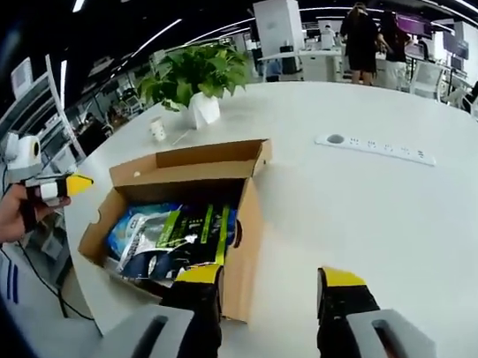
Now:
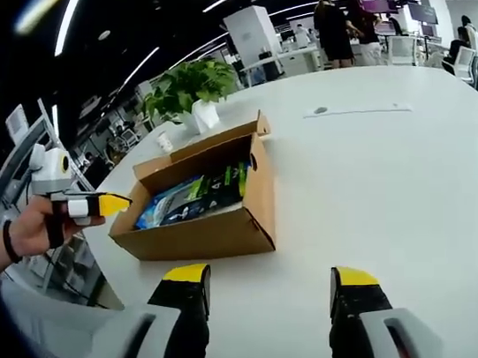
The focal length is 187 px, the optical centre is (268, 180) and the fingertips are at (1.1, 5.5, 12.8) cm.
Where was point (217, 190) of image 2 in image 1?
[191, 247]
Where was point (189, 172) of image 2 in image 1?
[169, 194]
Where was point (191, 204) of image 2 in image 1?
[160, 254]
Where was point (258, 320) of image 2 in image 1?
out of view
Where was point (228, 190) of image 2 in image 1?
[202, 253]
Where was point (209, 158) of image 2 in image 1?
[192, 187]
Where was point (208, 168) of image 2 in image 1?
[189, 200]
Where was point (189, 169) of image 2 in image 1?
[169, 192]
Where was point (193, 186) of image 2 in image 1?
[168, 220]
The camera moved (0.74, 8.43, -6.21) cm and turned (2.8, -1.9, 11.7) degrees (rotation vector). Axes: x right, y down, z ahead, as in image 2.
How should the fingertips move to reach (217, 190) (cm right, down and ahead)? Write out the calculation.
In image 1: (191, 247)
Lens distortion: too large to triangulate
Estimated depth ≈ 24.4 cm
Right of the camera ≈ -6.8 cm
Down from the camera ≈ 1.4 cm
From the fingertips = (right, down, depth) − fingertips = (-6.8, 1.4, 24.4) − (1.1, 5.5, 12.8) = (-7.9, -4.1, 11.6) cm
Is that point where the fingertips would close? no
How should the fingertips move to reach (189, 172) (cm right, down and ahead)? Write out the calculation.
In image 1: (169, 194)
Lens distortion: too large to triangulate
Estimated depth ≈ 33.2 cm
Right of the camera ≈ -15.0 cm
Down from the camera ≈ -1.5 cm
From the fingertips = (right, down, depth) − fingertips = (-15.0, -1.5, 33.2) − (1.1, 5.5, 12.8) = (-16.1, -7.0, 20.4) cm
Is that point where the fingertips would close? no
